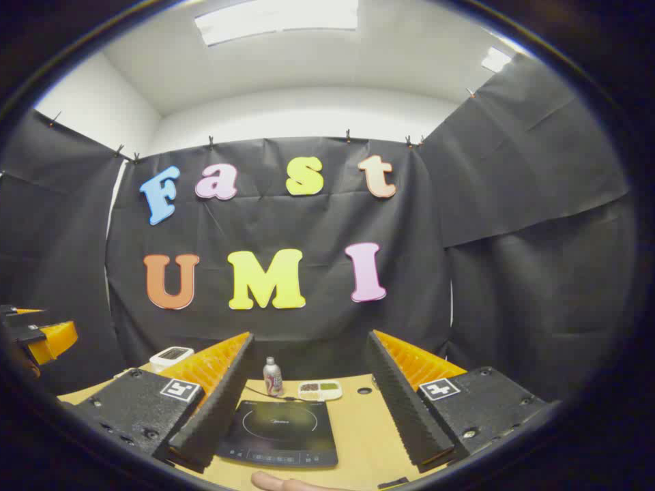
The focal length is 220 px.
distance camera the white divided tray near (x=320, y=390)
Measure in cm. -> 67.3 cm
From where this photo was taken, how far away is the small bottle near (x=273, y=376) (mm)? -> 635 mm
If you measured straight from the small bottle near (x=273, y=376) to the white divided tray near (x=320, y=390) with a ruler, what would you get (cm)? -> 19.9 cm
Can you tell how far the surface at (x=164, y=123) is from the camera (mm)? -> 2133 mm
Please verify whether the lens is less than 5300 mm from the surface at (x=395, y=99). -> yes
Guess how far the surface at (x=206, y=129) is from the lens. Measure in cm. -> 205.7 cm
